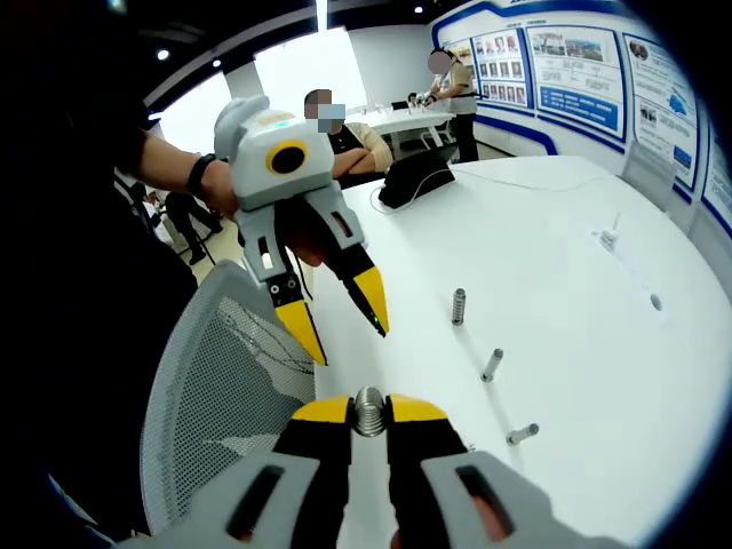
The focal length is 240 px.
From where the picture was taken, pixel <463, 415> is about 8.5 inches away.
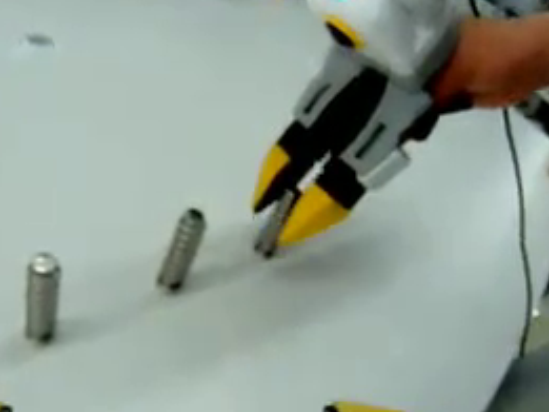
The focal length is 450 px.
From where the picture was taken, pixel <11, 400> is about 6.6 inches away.
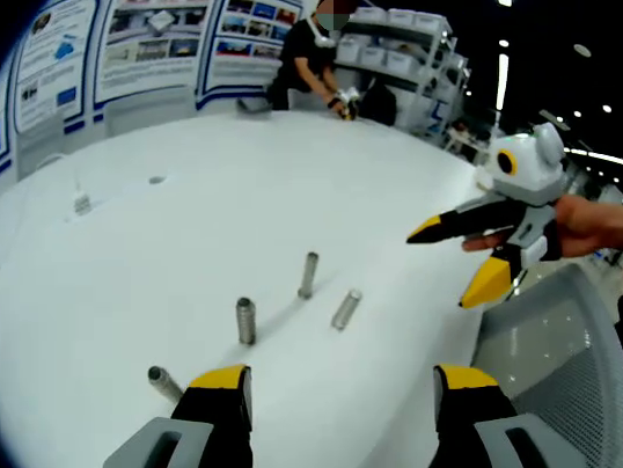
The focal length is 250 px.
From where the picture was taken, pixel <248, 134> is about 29.6 inches away.
